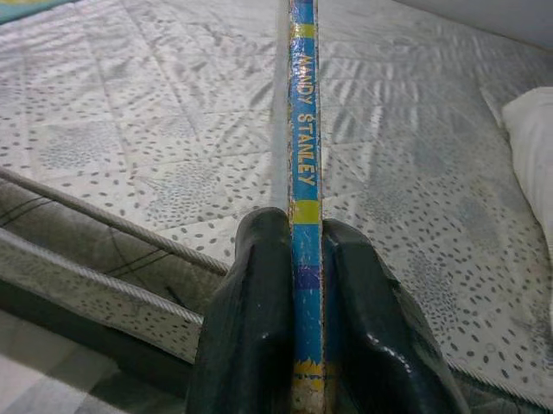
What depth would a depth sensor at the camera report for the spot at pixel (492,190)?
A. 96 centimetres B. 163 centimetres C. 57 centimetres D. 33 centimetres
C. 57 centimetres
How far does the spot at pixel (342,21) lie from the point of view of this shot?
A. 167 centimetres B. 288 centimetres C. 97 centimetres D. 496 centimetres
C. 97 centimetres
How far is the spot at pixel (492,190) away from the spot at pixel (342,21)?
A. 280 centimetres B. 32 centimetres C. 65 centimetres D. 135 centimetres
C. 65 centimetres
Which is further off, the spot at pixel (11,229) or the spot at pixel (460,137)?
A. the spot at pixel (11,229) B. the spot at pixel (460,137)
B. the spot at pixel (460,137)
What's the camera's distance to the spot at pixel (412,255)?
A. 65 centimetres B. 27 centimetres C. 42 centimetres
C. 42 centimetres
